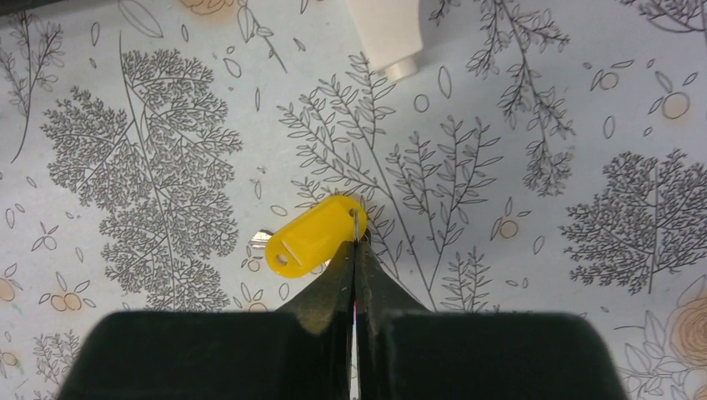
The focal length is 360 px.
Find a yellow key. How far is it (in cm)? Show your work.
Location: (303, 245)
Endpoints: (270, 267), (361, 206)
Apparent size = √((361 - 270)² + (267 - 206)²) = 110 px
Real size ≈ 4.4 cm
Distance = focal length × real size / apparent size = 360 × 4.4 / 110 = 14.4 cm
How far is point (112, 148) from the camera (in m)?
0.154
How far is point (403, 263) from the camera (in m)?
0.156
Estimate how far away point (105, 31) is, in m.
0.141
